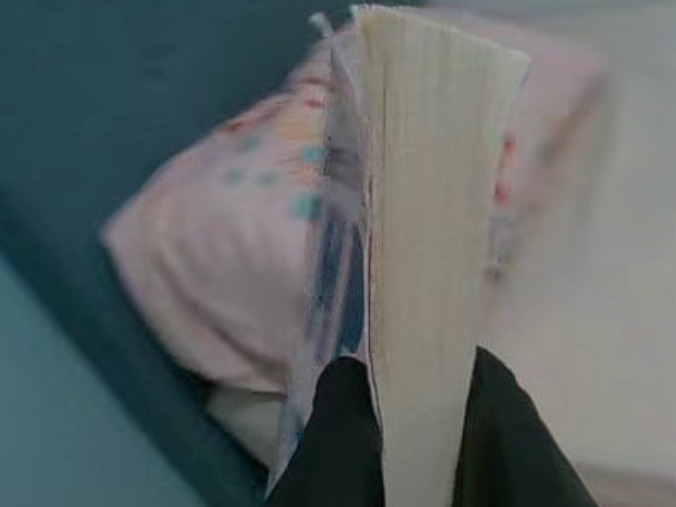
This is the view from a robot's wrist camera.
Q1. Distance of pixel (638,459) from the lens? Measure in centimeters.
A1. The camera is 50.4cm from pixel (638,459).

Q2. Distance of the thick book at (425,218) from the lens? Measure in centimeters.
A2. The camera is 8.2cm from the thick book at (425,218).

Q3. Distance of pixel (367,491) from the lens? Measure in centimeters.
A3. The camera is 6.5cm from pixel (367,491).

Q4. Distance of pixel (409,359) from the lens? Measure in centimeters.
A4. The camera is 7.8cm from pixel (409,359).

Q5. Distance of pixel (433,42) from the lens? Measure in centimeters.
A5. The camera is 8.2cm from pixel (433,42).

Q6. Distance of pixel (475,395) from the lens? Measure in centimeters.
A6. The camera is 7.9cm from pixel (475,395).

